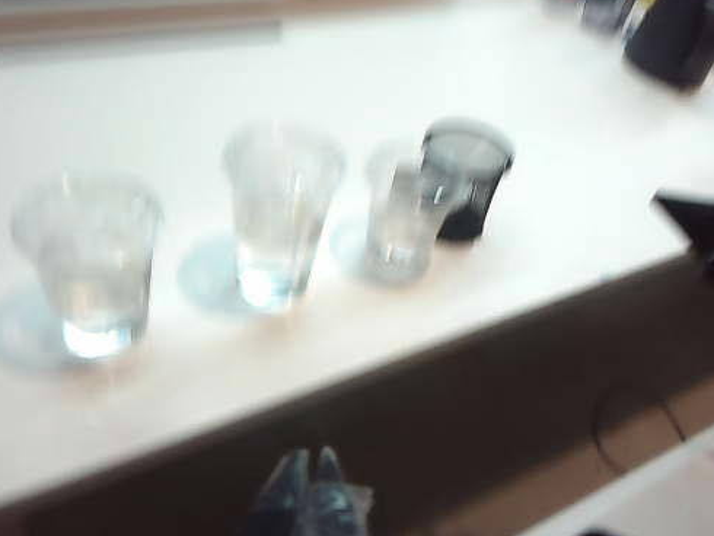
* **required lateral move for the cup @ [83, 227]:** Left
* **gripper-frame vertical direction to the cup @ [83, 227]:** Down
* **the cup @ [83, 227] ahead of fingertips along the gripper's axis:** 322 mm
